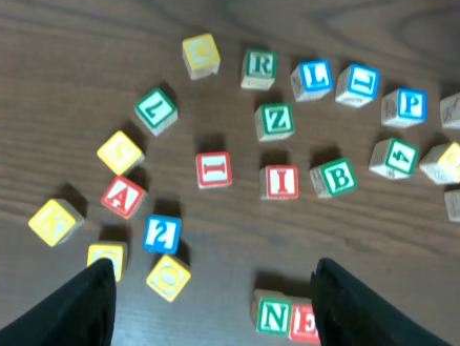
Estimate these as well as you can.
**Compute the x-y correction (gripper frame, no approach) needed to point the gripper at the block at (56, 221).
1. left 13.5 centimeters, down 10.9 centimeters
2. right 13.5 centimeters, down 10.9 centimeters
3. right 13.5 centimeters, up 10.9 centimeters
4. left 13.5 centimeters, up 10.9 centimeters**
1.

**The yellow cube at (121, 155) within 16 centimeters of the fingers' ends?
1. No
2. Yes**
1.

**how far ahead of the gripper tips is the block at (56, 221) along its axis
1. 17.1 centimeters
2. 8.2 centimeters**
1.

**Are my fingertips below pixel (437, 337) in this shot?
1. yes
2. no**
2.

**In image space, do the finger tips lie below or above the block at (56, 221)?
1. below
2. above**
1.

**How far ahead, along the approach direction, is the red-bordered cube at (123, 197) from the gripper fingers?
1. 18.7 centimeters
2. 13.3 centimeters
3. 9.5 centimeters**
1.

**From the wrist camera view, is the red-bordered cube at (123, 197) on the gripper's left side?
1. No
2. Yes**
2.

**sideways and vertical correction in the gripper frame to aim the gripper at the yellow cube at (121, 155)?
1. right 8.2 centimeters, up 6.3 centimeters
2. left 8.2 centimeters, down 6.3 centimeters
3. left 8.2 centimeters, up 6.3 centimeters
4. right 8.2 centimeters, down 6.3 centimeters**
2.

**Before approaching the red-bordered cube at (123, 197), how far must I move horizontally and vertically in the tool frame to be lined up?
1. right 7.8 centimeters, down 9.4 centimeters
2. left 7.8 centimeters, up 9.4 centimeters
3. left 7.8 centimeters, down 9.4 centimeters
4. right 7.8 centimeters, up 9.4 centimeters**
3.

